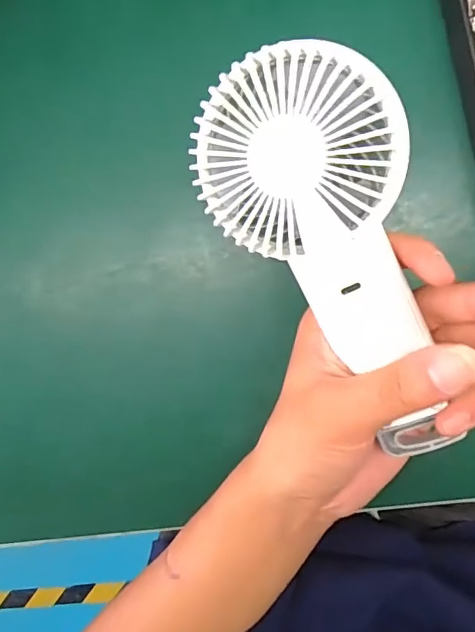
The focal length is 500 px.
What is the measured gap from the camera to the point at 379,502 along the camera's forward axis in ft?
0.923

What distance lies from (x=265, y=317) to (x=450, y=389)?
12.5 cm

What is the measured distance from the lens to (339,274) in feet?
0.655

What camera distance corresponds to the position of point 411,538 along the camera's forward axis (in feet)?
1.128

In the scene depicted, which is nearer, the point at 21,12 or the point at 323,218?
the point at 323,218

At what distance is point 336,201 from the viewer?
189mm

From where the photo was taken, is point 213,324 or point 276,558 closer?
point 276,558

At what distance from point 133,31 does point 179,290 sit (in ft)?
0.483

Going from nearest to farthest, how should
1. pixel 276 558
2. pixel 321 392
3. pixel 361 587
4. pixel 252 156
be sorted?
1. pixel 252 156
2. pixel 321 392
3. pixel 276 558
4. pixel 361 587

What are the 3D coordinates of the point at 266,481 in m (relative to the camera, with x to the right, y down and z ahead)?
(0.014, 0.078, 0.234)

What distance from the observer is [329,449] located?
0.662 feet

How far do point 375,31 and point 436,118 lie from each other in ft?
0.182

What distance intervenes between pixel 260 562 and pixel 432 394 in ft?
0.427

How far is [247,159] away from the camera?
18.8 cm

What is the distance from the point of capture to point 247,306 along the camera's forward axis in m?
0.280

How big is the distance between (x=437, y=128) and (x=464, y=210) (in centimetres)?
4.6

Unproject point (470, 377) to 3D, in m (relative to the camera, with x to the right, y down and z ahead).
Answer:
(0.077, 0.020, 0.164)

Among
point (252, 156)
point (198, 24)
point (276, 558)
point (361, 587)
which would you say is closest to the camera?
point (252, 156)

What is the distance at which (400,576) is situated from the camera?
12.39 inches

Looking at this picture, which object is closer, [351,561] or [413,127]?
[413,127]

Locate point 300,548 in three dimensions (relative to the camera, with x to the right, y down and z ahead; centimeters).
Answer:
(3.2, 12.0, 25.5)

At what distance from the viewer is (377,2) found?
26.0cm

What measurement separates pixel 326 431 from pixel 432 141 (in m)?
0.167
